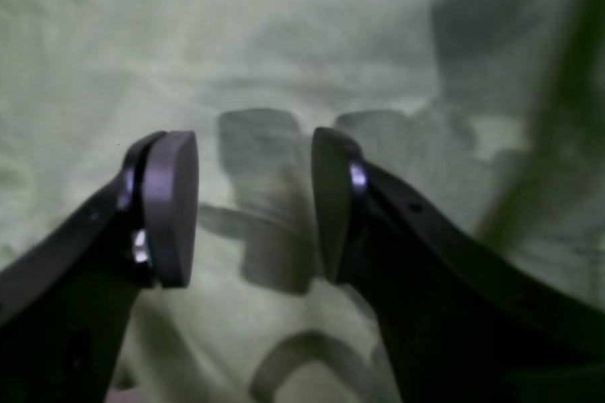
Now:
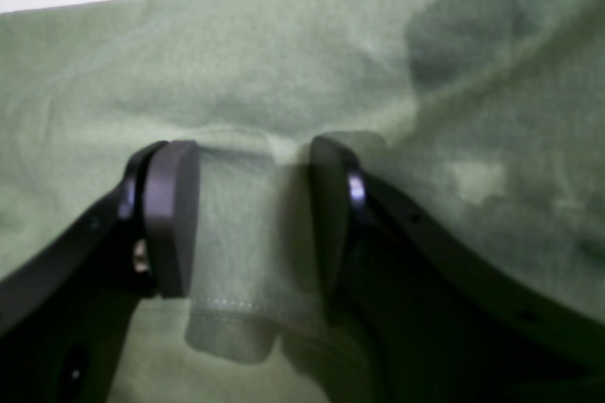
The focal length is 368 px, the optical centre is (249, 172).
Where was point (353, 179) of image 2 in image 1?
on the gripper
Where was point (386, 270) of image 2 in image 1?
on the gripper
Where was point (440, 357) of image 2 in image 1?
on the gripper
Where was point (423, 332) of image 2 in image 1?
on the gripper
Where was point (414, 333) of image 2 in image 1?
on the gripper
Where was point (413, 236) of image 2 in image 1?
on the gripper
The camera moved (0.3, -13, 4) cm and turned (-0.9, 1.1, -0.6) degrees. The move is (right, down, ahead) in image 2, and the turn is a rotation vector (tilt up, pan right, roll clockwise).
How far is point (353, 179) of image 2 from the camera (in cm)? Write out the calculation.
Same point in image 1: it moves with the camera, so can't triangulate
Estimated depth ~ 8.3 cm
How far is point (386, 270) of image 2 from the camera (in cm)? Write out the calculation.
Same point in image 1: it moves with the camera, so can't triangulate
Estimated depth ~ 7.5 cm
